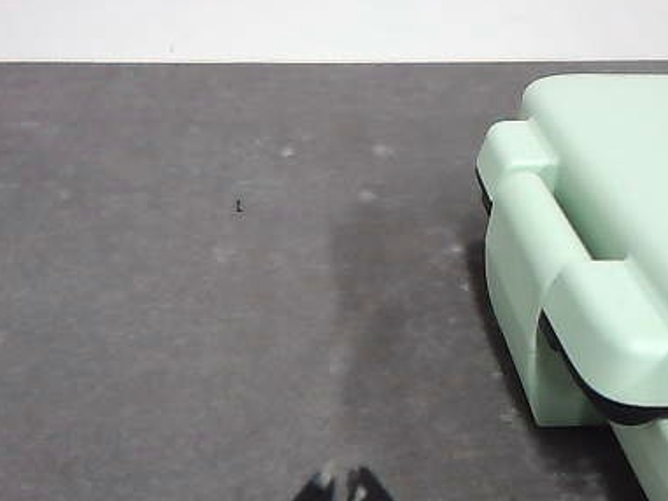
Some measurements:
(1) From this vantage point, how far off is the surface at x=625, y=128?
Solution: I'd estimate 335 millimetres.
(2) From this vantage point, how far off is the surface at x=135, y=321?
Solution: I'd estimate 375 millimetres.
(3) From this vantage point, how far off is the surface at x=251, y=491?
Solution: I'd estimate 282 millimetres.
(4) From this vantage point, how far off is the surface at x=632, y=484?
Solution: I'd estimate 284 millimetres.
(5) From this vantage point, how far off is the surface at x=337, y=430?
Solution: I'd estimate 310 millimetres.
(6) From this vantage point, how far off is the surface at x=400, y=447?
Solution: I'd estimate 302 millimetres.
